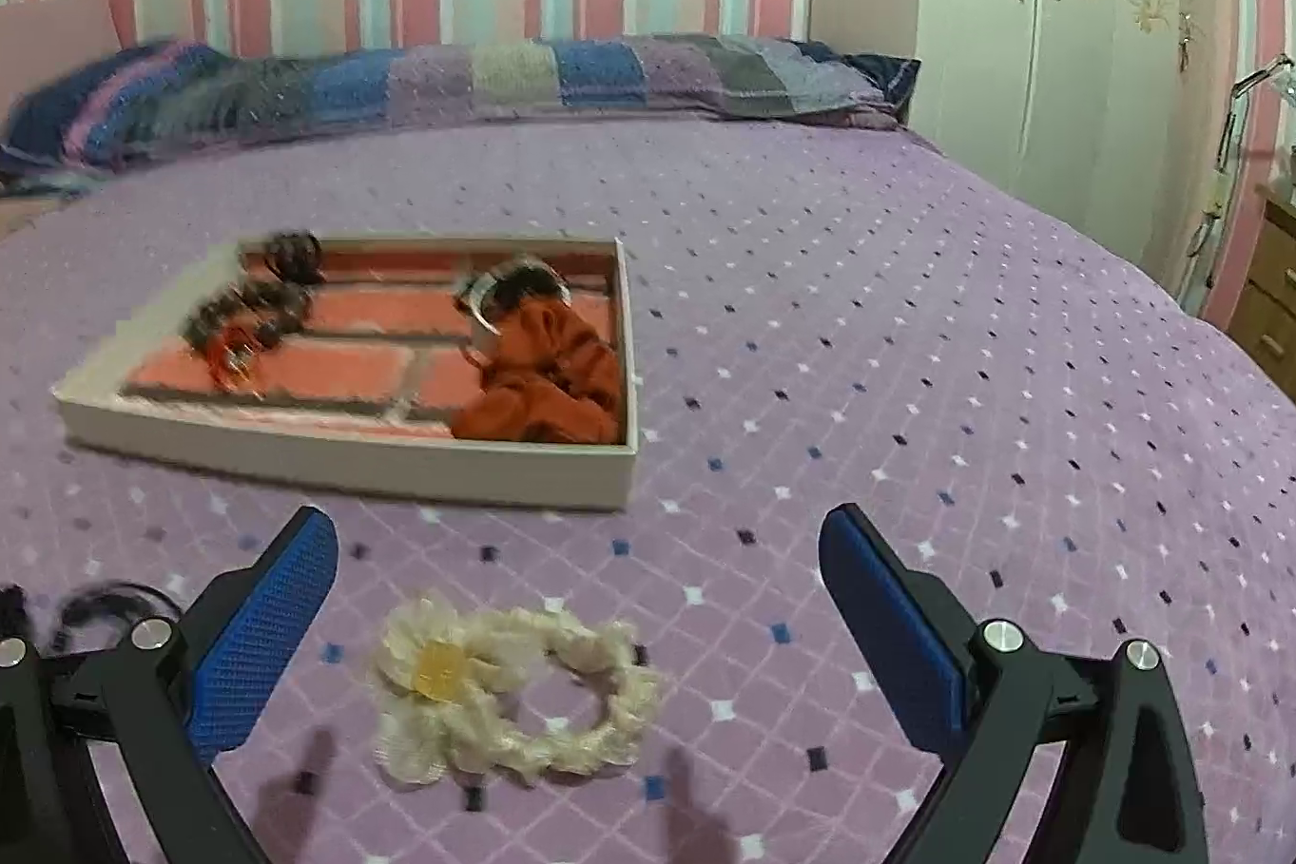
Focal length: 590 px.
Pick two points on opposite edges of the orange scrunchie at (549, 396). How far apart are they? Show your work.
Actual size ≈ 6.8 cm
Opposite edges: (483, 367), (620, 373)
Size in the image = √((620 - 483)² + (373 - 367)²) = 137 px
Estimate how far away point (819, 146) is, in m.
0.922
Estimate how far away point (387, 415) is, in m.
0.306
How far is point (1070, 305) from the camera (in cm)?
42.2
